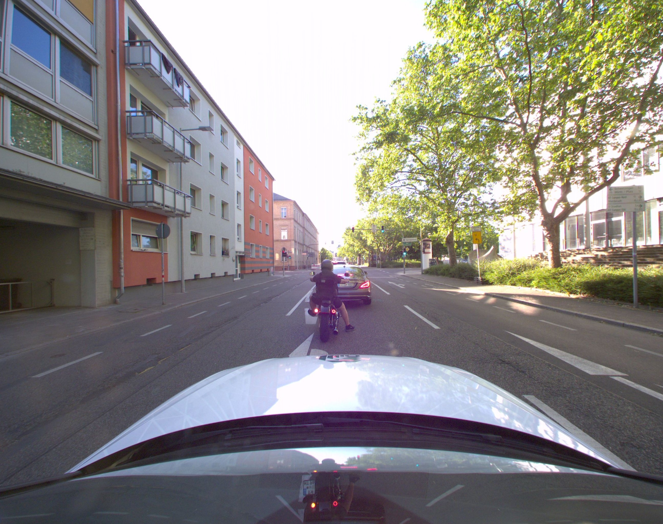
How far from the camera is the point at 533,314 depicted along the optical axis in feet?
23.1

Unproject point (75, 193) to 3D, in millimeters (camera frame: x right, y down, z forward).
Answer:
(-7637, -1941, 7274)

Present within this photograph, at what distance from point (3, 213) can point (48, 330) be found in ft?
12.1

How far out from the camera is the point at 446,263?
930 inches

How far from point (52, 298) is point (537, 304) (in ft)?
56.8

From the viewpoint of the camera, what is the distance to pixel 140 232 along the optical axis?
1098 centimetres

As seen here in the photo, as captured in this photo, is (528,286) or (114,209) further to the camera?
(528,286)

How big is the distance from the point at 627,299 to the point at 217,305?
13796 millimetres

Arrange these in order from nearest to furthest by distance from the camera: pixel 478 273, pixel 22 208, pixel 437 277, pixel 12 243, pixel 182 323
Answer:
1. pixel 182 323
2. pixel 22 208
3. pixel 12 243
4. pixel 478 273
5. pixel 437 277

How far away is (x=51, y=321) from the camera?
23.0ft

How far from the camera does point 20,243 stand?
29.8 ft

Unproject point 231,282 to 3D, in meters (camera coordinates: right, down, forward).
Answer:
(-8.10, 1.70, 19.27)

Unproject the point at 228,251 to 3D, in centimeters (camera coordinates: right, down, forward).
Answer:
(-825, -69, 1907)

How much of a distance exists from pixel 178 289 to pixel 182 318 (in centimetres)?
711

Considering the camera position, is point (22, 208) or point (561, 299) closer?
point (22, 208)

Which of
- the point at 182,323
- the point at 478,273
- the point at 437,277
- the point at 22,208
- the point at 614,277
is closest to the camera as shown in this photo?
the point at 182,323

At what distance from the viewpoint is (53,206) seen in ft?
25.6

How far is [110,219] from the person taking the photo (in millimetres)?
9450

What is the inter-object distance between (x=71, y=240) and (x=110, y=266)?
4.87 ft

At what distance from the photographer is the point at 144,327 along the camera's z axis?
6485 mm

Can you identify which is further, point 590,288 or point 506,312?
point 590,288

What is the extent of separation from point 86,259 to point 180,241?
452 cm

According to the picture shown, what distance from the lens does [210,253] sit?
1644 cm
